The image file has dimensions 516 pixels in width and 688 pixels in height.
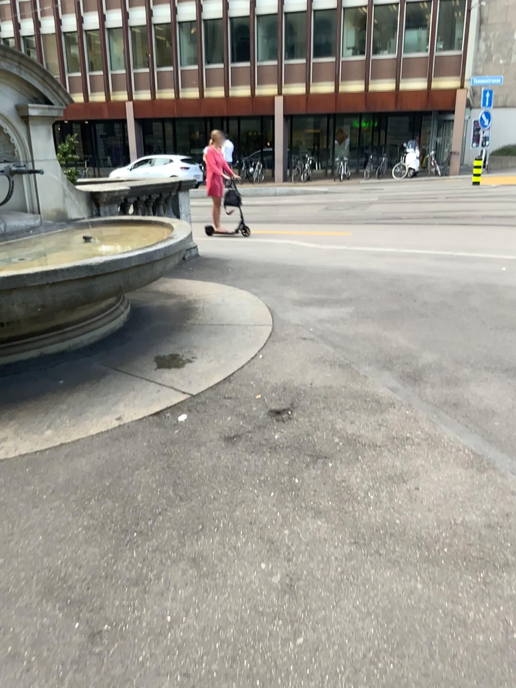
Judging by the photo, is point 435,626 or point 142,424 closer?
point 435,626

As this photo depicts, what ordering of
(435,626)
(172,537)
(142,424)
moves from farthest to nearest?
(142,424), (172,537), (435,626)

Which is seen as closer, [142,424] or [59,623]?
[59,623]

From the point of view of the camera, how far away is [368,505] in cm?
251

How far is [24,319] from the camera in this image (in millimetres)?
3850

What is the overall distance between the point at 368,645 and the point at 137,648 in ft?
2.39

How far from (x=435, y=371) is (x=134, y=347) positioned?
2221 millimetres

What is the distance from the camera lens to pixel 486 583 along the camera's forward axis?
206cm

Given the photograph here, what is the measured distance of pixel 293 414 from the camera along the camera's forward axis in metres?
3.38

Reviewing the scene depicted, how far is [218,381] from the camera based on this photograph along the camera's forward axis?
382 centimetres

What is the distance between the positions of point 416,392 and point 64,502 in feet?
7.16

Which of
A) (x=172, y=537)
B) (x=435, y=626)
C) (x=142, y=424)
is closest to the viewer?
(x=435, y=626)

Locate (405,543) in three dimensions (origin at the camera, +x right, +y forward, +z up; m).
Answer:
(0.59, 2.26, -0.81)

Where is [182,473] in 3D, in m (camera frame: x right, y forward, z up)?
(-0.36, 2.78, -0.66)

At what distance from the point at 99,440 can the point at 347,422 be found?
1.37 m

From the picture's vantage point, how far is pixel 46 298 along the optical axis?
3.61m

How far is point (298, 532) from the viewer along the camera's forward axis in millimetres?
2344

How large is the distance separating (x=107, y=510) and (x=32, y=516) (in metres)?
0.31

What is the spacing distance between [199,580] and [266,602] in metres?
0.27

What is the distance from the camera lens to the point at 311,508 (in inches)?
98.3

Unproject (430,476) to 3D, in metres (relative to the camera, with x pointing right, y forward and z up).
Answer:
(0.82, 2.72, -0.66)

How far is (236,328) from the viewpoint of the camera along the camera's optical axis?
191 inches
